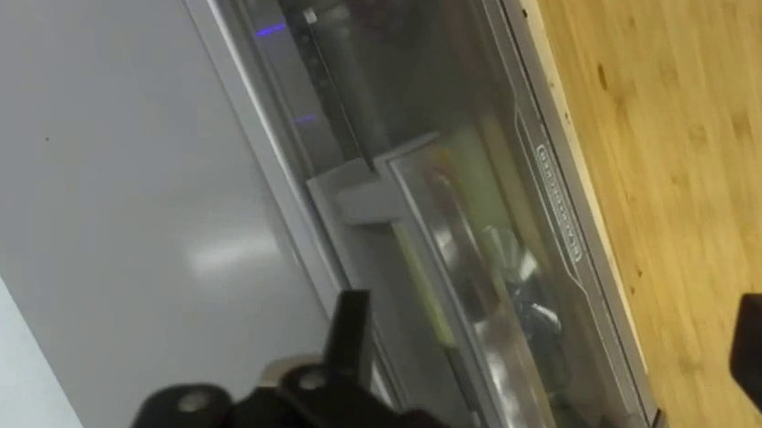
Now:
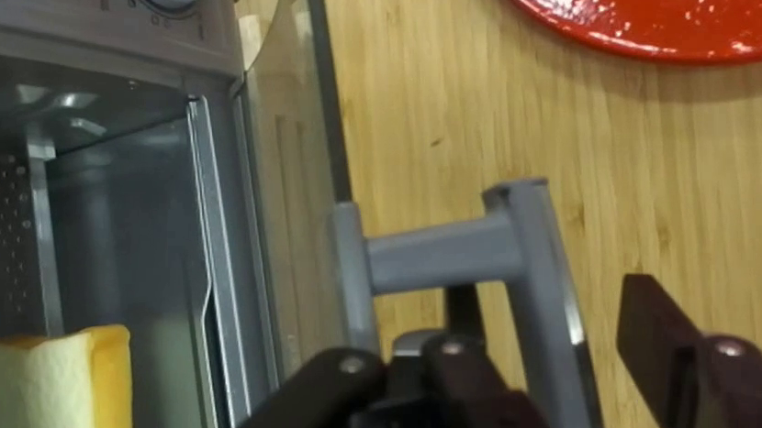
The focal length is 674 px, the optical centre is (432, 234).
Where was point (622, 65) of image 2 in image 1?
out of view
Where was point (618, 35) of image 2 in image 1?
out of view
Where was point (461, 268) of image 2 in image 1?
moved
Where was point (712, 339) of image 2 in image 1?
on the gripper
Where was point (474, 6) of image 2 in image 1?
out of view
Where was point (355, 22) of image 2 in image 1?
out of view
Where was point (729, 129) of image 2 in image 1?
out of view
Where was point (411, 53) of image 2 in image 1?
out of view
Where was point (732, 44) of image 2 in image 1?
out of view
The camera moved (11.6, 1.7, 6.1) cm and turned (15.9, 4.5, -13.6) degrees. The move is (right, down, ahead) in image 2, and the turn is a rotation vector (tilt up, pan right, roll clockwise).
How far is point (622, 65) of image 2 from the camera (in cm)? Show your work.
Same point in image 1: out of view, so can't triangulate
Depth ≈ 31.1 cm
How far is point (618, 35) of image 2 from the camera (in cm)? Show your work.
Same point in image 1: out of view, so can't triangulate
Depth ≈ 29.4 cm
